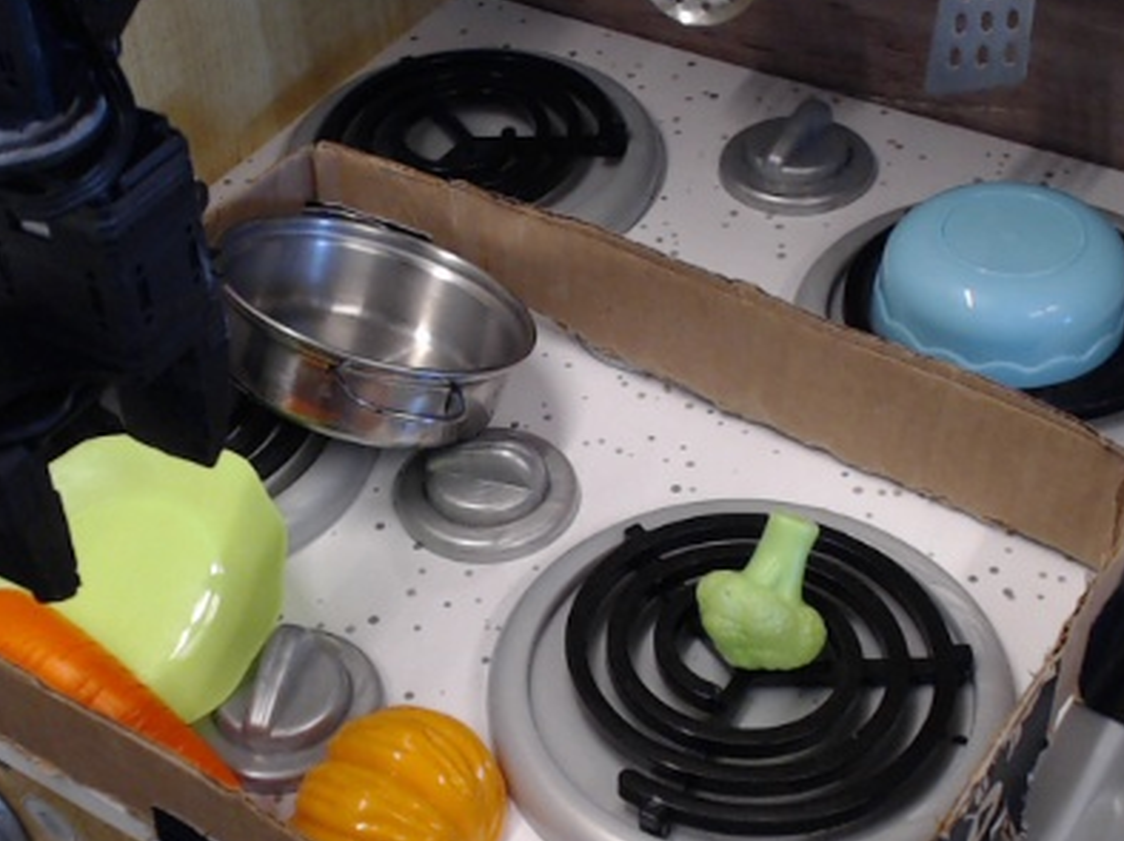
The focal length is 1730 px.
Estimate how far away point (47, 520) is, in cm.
37.6
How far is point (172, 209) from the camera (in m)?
0.34
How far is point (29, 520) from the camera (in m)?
0.37
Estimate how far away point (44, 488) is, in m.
0.37
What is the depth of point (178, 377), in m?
0.42
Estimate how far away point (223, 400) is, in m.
0.42
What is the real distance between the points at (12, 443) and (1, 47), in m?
0.08
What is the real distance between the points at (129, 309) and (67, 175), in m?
0.03
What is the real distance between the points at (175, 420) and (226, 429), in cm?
1.3
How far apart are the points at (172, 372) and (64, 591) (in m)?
0.06
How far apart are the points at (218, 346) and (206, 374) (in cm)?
0.7
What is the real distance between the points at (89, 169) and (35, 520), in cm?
8.2
